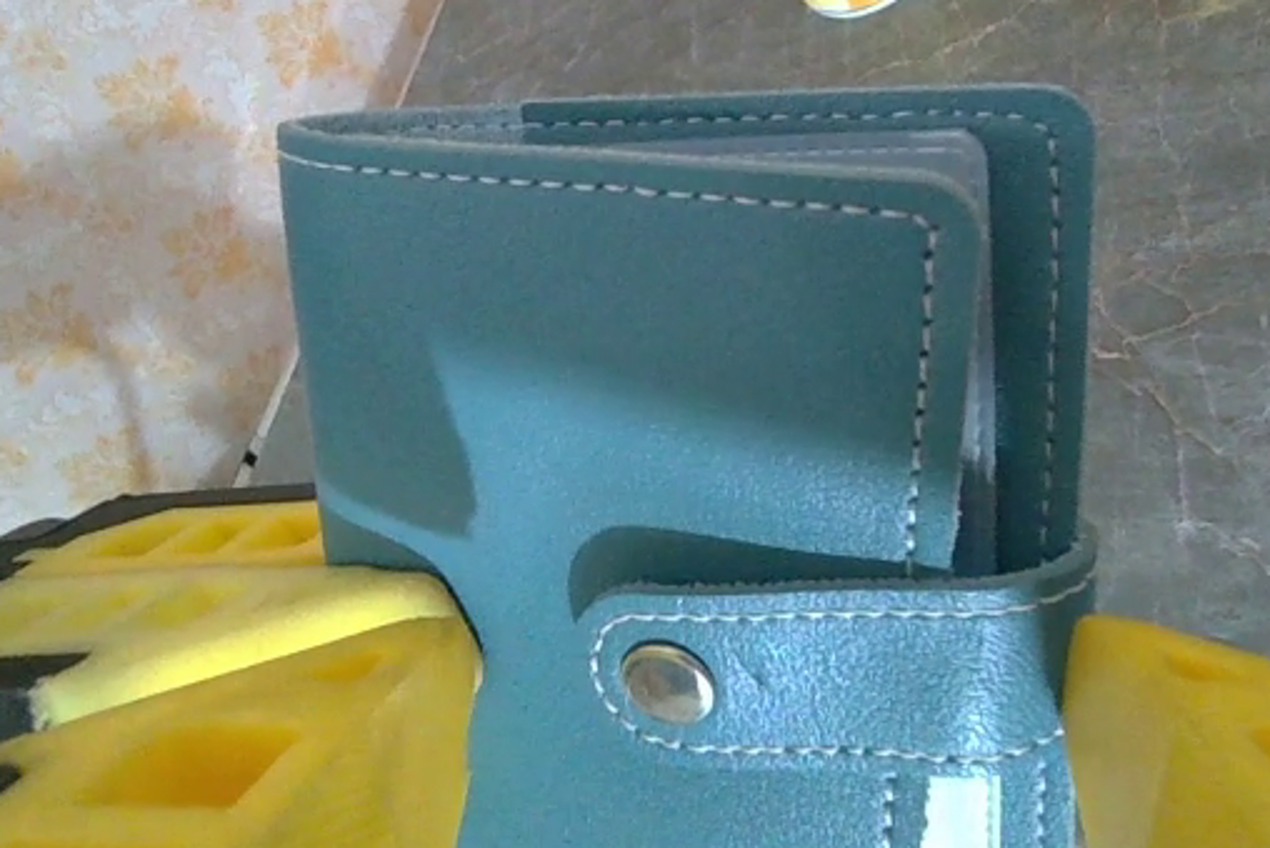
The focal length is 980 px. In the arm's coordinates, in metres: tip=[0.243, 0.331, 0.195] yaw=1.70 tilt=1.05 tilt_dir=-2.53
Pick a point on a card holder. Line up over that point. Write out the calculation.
Card holder: at (711, 378)
Spot straight below the gripper: (771, 664)
Gap right in the picture ≈ 0.007 m, ignoring height (the point only appears left of the landing spot because of the viewpoint)
Gap up in the picture ≈ 0.022 m
Picture right, in the arm's axes = (cos(yaw), sin(yaw)) = (cos(1.70), sin(1.70)) = (-0.129, 0.992)
Picture up, in the arm's axes = (-sin(yaw), cos(yaw)) = (-0.992, -0.129)
Move = gap right · picture right + gap up · picture up = 0.007 · (-0.129, 0.992) + 0.022 · (-0.992, -0.129) = (-0.023, 0.004) m
Target = tip + move = (0.243, 0.331) + (-0.023, 0.004) = (0.220, 0.335) m
Distance to move = √((-0.023)² + 0.004²) = 0.023 m
Lined up already (within 0.02 m)? 0.023 ≥ 0.02, so no
